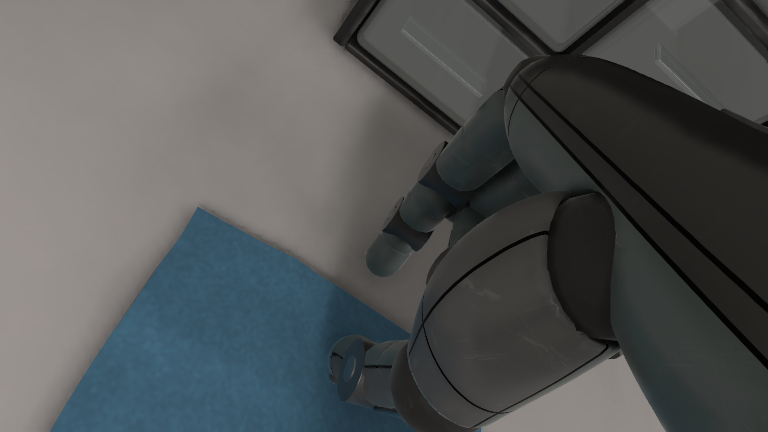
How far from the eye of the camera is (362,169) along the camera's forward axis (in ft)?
0.872

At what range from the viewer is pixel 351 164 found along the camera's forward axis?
26.3 centimetres

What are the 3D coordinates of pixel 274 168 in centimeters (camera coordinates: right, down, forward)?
(-5.1, -2.2, 23.7)

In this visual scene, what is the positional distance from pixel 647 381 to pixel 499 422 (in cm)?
19.3

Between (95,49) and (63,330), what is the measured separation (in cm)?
11.9

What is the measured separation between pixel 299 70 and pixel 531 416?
0.218m

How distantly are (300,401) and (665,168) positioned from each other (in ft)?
0.521

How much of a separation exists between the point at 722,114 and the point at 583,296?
0.041 m

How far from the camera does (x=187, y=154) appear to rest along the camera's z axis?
0.216 metres

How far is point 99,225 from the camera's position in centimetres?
18.6

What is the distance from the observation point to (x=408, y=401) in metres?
0.118

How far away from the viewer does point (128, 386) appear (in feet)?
0.543

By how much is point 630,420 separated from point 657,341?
0.274 meters

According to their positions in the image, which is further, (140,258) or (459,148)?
(140,258)

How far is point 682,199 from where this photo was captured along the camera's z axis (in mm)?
71

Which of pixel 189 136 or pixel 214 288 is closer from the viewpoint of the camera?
pixel 214 288

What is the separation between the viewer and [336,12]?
0.307 m

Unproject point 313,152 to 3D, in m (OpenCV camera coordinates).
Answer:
(-0.035, -0.032, 0.253)

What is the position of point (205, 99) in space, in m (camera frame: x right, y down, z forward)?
(-0.082, -0.054, 0.232)

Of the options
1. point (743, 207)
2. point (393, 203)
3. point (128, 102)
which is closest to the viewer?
point (743, 207)

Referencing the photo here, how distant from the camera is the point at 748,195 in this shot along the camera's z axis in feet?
0.216

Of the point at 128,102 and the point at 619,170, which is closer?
the point at 619,170

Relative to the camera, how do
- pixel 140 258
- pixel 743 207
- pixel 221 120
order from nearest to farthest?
pixel 743 207 < pixel 140 258 < pixel 221 120
